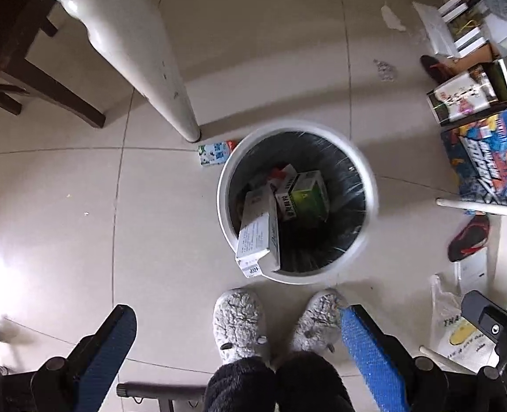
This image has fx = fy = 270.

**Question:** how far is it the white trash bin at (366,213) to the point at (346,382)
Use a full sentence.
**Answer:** The white trash bin at (366,213) and the point at (346,382) sit about 591mm from each other.

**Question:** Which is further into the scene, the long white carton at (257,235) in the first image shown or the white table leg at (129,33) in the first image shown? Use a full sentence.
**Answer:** From the camera's viewpoint, the farther of the long white carton at (257,235) in the first image shown and the white table leg at (129,33) in the first image shown is the long white carton.

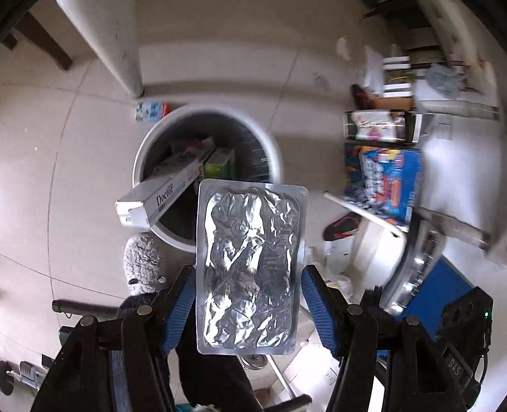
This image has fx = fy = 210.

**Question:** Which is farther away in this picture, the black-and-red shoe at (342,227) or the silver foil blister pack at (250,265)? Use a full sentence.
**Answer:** Of the two, the black-and-red shoe at (342,227) and the silver foil blister pack at (250,265), the farther is the black-and-red shoe.

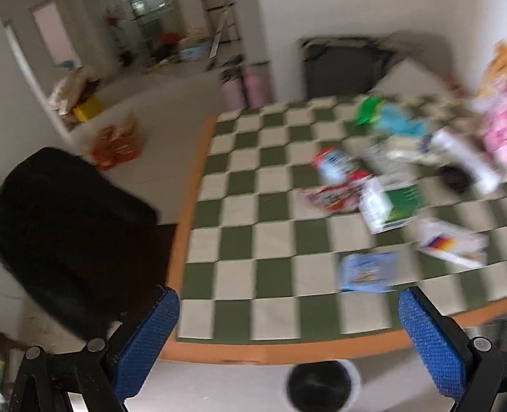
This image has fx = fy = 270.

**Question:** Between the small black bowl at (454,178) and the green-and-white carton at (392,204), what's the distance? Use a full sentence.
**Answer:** A string stretched from the small black bowl at (454,178) to the green-and-white carton at (392,204) would measure 225mm.

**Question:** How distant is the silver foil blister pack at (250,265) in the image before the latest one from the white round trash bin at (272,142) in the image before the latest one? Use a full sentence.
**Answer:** From the white round trash bin at (272,142) in the image before the latest one to the silver foil blister pack at (250,265) in the image before the latest one it is 270mm.

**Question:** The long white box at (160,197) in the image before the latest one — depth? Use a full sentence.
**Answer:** Looking through the camera, the long white box at (160,197) in the image before the latest one is about 252mm away.

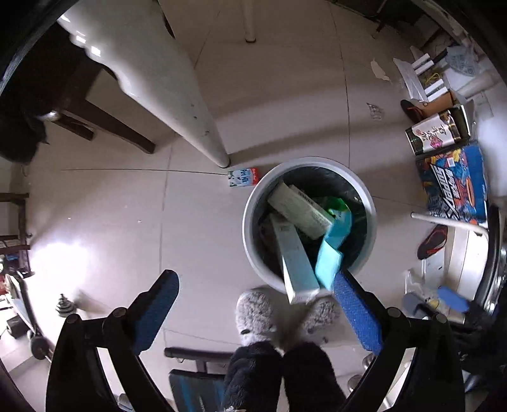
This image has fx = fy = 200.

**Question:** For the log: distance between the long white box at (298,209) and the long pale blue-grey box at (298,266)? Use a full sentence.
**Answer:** The real-world distance between the long white box at (298,209) and the long pale blue-grey box at (298,266) is approximately 118mm.

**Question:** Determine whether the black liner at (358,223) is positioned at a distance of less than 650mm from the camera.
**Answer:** Yep

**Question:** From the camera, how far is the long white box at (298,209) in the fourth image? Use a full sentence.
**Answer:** The distance from the camera to the long white box at (298,209) in the fourth image is 375mm.

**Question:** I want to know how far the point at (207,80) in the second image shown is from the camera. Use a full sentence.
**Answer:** The point at (207,80) in the second image shown appears at a camera distance of 504mm.

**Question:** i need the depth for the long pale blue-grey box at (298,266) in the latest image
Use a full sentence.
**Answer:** In camera coordinates, the long pale blue-grey box at (298,266) in the latest image has a depth of 309mm.

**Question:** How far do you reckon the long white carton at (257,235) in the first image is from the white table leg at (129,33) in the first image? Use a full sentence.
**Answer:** A straight line from the long white carton at (257,235) in the first image to the white table leg at (129,33) in the first image would be 284mm long.

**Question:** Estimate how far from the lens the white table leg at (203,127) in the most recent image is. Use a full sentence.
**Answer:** The camera is separated from the white table leg at (203,127) in the most recent image by 265mm.

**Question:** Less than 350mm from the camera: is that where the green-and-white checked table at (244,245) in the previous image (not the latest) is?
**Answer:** Nope

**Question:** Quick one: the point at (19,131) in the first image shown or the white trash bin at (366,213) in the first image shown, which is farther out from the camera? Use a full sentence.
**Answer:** Of the white trash bin at (366,213) in the first image shown and the point at (19,131) in the first image shown, the more distant from the viewpoint is the point at (19,131) in the first image shown.

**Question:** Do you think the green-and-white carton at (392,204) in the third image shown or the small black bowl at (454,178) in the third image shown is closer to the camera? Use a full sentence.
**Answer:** Looking at the green-and-white carton at (392,204) in the third image shown and the small black bowl at (454,178) in the third image shown, what sits nearer the lens is the green-and-white carton.

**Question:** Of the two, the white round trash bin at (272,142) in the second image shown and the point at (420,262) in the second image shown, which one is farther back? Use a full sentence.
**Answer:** Between the white round trash bin at (272,142) in the second image shown and the point at (420,262) in the second image shown, the one lying at greater depth is the point at (420,262) in the second image shown.

